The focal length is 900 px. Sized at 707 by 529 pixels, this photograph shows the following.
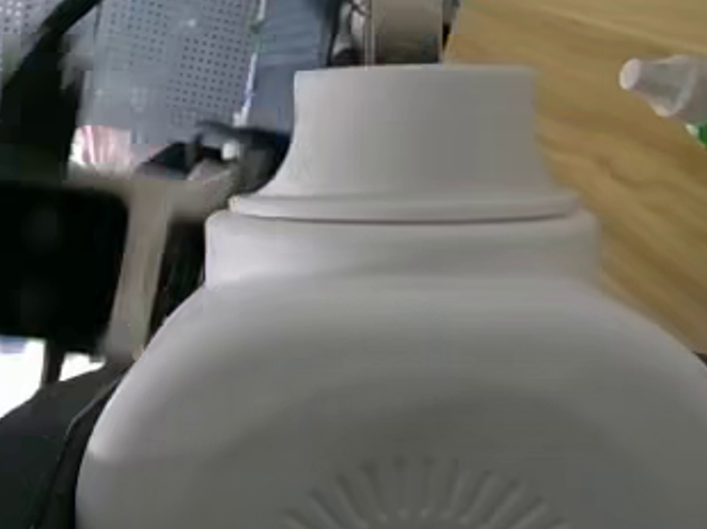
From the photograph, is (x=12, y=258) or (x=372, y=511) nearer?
(x=372, y=511)

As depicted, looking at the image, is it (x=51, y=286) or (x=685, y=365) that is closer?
(x=685, y=365)

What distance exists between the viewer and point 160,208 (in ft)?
0.693

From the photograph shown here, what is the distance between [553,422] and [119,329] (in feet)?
0.518

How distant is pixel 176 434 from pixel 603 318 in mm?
35

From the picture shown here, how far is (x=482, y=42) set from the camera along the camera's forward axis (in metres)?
0.655

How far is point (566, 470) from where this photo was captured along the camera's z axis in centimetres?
7.0

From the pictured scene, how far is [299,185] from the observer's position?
78 mm

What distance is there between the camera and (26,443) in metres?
0.075

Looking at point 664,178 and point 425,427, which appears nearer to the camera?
point 425,427

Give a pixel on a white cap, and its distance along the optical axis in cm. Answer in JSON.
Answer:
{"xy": [680, 85], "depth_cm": 37.2}

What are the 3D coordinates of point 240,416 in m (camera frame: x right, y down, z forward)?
(-0.009, 0.012, 0.068)

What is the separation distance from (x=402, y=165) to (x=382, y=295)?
0.037 ft

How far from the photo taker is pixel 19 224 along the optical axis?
7.78 inches

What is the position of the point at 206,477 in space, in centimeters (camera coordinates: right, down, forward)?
(-1.1, 1.6, 6.8)

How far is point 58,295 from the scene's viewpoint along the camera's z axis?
204 millimetres

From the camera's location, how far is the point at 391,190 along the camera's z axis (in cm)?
7.5

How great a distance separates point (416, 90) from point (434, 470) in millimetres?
31
